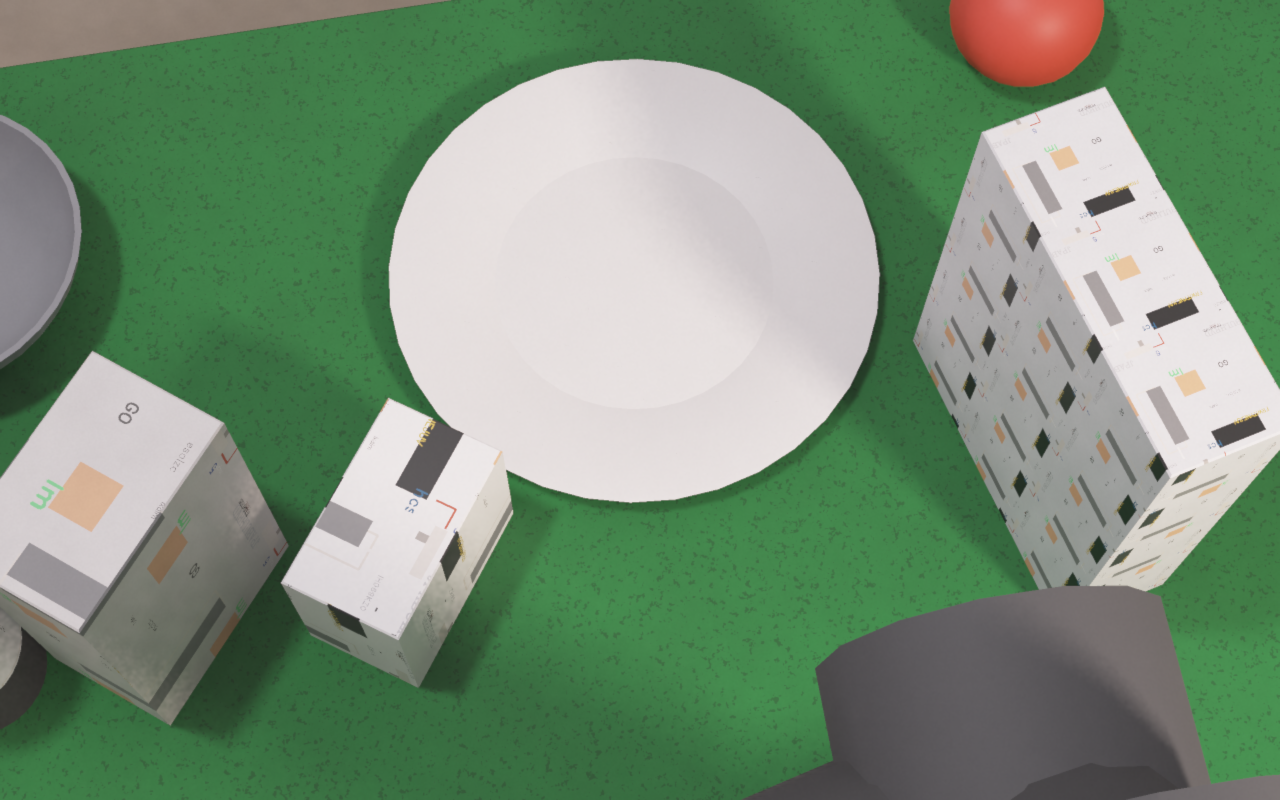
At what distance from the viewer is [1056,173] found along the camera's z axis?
0.749 meters

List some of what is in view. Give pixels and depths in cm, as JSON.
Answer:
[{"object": "plate", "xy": [634, 280], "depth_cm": 94.9}]

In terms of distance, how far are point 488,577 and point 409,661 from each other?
0.241ft

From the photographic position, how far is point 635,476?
902 mm

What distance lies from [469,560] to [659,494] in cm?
9.5

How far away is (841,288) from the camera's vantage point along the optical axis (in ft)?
3.080

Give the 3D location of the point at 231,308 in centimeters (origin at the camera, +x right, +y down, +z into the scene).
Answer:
(-19.7, -4.4, 94.7)

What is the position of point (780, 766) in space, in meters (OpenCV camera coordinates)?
(0.062, 0.162, 0.865)

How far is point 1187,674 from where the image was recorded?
34.69 inches

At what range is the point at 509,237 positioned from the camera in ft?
3.141

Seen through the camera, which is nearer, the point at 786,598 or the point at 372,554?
the point at 372,554

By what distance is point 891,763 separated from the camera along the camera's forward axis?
0.492m

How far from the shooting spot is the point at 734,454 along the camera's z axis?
0.906 meters

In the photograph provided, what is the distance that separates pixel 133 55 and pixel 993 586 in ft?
1.656

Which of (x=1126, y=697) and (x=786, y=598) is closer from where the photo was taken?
(x=1126, y=697)

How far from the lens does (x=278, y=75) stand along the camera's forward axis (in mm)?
996

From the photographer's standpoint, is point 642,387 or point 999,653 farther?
point 642,387

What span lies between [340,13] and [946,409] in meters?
0.679
